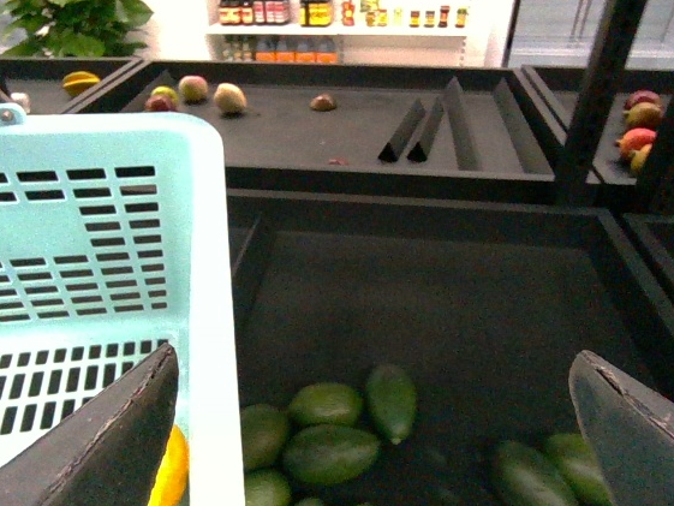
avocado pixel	<330, 454>
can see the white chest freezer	No.
